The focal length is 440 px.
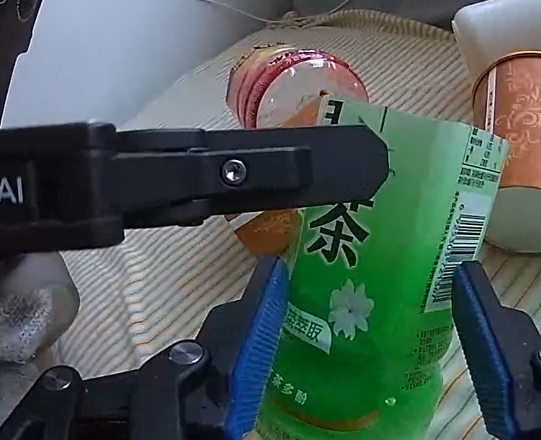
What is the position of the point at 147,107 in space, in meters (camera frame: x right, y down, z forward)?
(-0.173, -0.147, 0.579)

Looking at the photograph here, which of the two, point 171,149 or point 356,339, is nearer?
point 171,149

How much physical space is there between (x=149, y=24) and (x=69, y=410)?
61.3 centimetres

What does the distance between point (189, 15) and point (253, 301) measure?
1.996ft

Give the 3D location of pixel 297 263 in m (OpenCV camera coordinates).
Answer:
(0.007, 0.012, 0.120)

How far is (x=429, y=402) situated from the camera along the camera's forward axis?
0.400 ft

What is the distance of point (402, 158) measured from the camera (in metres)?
0.102

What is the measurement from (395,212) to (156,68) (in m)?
0.588

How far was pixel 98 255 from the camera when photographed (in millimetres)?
346

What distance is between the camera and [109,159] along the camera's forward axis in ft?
0.206

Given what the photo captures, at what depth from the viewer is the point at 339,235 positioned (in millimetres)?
112

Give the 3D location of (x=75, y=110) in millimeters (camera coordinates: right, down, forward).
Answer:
(-280, -142, 572)

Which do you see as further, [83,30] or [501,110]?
[83,30]

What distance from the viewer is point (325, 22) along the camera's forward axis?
548 millimetres

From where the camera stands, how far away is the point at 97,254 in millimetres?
347

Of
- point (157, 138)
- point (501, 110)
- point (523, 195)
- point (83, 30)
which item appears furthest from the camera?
point (83, 30)

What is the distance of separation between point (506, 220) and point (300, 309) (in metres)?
0.107

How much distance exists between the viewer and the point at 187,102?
0.519m

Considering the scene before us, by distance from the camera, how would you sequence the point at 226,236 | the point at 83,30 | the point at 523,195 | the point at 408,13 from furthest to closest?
1. the point at 83,30
2. the point at 408,13
3. the point at 226,236
4. the point at 523,195

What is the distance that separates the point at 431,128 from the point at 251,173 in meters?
0.044

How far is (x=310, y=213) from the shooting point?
0.115 m

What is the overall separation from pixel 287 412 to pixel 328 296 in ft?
0.128

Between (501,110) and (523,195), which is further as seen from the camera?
(501,110)
